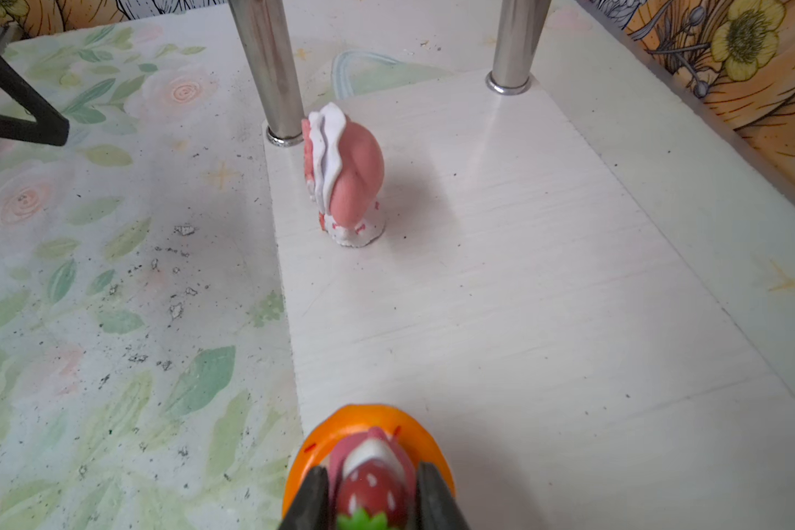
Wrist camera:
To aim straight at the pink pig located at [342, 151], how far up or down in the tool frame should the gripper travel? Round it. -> up 0.06m
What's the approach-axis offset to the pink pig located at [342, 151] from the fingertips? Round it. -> 0.10m
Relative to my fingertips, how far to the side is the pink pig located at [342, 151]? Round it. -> left 0.01m
